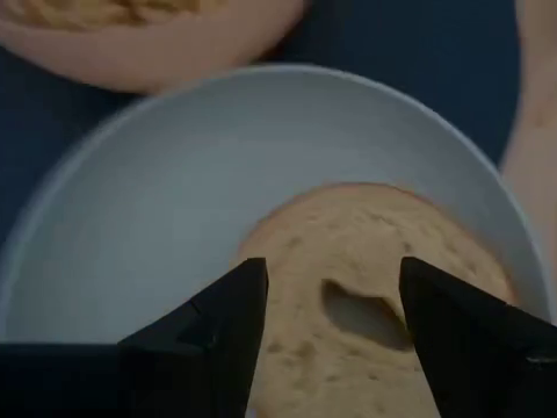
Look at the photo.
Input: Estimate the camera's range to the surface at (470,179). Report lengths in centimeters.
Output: Its depth is about 16.0 centimeters.
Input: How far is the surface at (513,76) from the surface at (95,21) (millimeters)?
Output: Straight line: 205 millimeters.
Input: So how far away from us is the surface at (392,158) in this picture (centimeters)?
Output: 16.7 centimeters from the camera.
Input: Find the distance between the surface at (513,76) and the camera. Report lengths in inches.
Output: That's 7.5 inches.
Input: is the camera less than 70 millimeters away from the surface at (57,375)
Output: Yes
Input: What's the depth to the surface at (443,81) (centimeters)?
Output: 19.0 centimeters or so.
